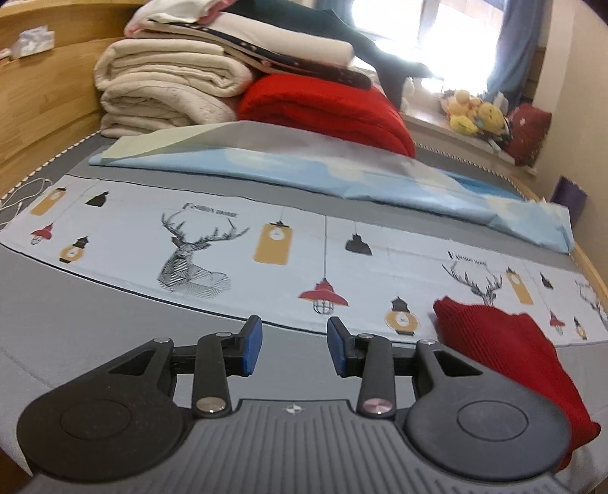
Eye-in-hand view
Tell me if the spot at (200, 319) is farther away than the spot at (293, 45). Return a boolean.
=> false
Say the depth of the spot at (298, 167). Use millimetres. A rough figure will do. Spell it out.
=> seven hundred sixty-eight millimetres
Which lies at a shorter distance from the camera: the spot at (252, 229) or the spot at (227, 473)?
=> the spot at (227, 473)
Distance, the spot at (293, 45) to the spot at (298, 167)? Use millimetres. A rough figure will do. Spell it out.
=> four hundred twenty-nine millimetres
